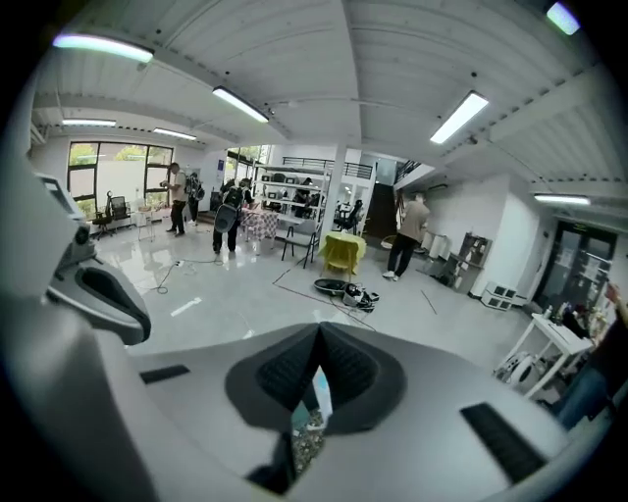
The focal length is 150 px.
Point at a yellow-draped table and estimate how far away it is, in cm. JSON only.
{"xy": [342, 253], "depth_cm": 244.2}
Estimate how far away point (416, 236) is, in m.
2.434
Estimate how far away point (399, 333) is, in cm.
140.5
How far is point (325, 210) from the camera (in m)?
3.659
